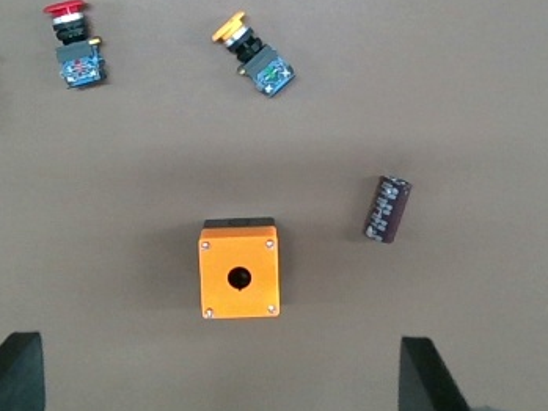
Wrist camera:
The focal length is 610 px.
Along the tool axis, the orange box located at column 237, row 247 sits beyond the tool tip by 39 cm.
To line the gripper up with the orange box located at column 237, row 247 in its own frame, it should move 1 cm to the left and 9 cm down.
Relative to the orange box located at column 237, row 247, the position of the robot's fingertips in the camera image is lower.
